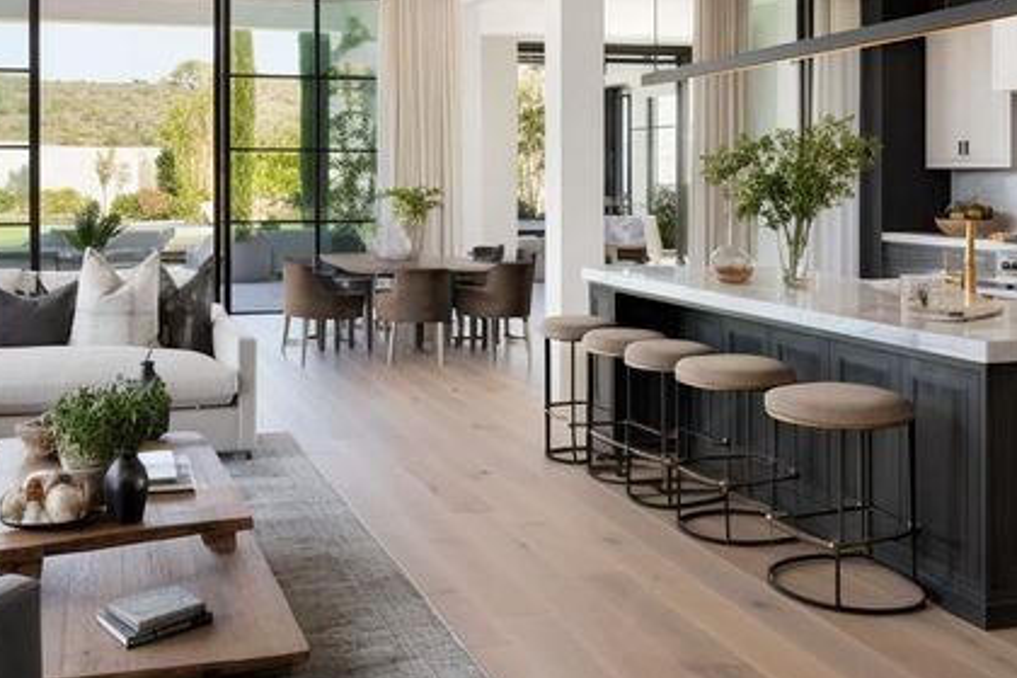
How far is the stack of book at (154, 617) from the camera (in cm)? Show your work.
Endpoints: (103, 629), (204, 599)
Physical span ≈ 27.7 cm
Span in the image = sqrt((204 - 103)^2 + (629 - 599)^2) = 105 px
Focal length ≈ 1200 px
Distance from the camera = focal length * physical span / span in the image = 1200 * 27.7 / 105 = 316.6 cm
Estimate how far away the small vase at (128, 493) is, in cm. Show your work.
Endpoints: (125, 452), (125, 525)
Physical span ≈ 21.2 cm
Span in the image = 525 - 452 = 73 px
Distance from the camera = focal length * physical span / span in the image = 1200 * 21.2 / 73 = 348.5 cm
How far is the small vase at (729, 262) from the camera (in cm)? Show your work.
Endpoints: (709, 264), (754, 264)
Physical span ≈ 19.5 cm
Span in the image = 754 - 709 = 45 px
Distance from the camera = focal length * physical span / span in the image = 1200 * 19.5 / 45 = 520.0 cm
